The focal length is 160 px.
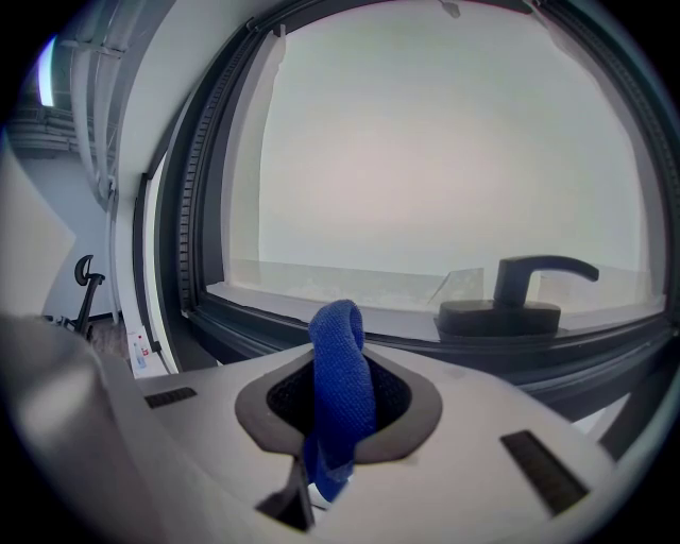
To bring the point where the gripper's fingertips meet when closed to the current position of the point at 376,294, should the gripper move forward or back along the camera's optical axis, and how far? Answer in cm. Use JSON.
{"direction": "forward", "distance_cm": 5.8}

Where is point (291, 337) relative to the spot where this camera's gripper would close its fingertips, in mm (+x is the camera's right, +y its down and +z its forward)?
(-39, 11, 26)

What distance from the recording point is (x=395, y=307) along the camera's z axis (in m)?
0.157

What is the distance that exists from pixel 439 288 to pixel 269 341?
172 mm

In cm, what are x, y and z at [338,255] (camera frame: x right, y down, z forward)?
(-0.6, -1.2, 17.7)

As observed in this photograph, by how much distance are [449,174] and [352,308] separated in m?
0.153

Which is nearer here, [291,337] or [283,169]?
[291,337]

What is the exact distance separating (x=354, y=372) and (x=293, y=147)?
0.850 feet

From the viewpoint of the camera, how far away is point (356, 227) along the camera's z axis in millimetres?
167

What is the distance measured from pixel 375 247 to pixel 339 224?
0.047 metres

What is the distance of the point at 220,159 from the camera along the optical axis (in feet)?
0.695

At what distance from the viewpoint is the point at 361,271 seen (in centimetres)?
16.9

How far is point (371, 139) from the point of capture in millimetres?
150

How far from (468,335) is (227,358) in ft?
0.822

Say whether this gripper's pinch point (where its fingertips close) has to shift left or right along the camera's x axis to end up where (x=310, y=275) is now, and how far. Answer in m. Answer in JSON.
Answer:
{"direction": "left", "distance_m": 0.033}

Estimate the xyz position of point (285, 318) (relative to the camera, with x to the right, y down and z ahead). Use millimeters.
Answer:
(-56, 50, 146)

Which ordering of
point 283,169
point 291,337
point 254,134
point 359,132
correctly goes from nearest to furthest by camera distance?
point 291,337 < point 359,132 < point 283,169 < point 254,134

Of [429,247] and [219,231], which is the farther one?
[219,231]

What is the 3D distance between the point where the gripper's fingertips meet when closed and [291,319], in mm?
57

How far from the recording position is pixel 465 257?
0.421 feet

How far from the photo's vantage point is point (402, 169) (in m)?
0.142

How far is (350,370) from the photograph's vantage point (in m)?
0.063

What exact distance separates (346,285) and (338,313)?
0.091 m

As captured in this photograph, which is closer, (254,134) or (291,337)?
(291,337)

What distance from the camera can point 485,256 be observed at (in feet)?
0.396

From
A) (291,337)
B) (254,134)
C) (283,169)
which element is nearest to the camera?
(291,337)

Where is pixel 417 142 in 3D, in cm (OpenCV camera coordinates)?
(7.6, -12.8, 13.3)
